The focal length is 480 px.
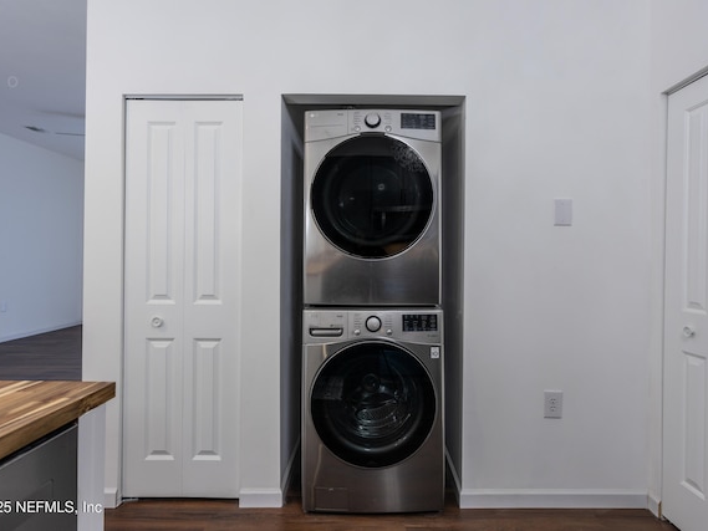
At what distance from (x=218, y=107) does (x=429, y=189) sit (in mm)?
1079

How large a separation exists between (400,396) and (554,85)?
1.62 meters

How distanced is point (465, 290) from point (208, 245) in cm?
124

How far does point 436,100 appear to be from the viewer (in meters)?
2.30

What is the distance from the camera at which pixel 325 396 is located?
2162 mm

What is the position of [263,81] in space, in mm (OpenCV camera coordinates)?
(-424, -862, 2248)

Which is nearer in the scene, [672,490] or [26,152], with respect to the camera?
[672,490]

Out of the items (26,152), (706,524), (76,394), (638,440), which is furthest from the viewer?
(26,152)

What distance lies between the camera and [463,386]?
88.7 inches

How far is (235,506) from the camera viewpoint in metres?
2.26

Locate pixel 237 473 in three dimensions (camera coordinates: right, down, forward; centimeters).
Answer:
(-56, 99, 229)

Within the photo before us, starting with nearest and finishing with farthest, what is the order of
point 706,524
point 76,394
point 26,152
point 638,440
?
point 76,394, point 706,524, point 638,440, point 26,152

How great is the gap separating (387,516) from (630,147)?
204 centimetres

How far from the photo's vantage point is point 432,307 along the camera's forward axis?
2240mm

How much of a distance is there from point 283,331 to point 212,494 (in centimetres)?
84

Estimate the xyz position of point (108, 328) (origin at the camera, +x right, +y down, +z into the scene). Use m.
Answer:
(-1.15, 0.30, 2.28)

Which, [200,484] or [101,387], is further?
[200,484]

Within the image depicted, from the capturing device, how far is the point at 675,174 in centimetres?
207

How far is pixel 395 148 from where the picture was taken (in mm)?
2203

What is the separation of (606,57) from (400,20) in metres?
0.98

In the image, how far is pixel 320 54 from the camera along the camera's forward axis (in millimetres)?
2235

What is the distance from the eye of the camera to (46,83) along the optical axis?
4424 mm
